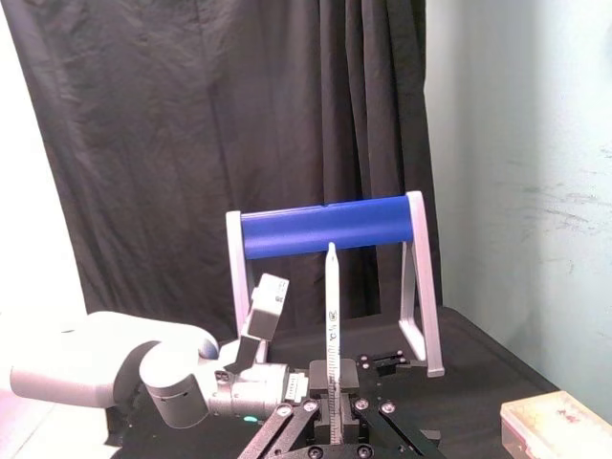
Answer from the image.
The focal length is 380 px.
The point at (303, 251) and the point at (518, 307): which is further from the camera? The point at (518, 307).
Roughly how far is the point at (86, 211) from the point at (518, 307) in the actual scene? 150 centimetres.
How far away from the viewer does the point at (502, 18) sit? 89 centimetres.
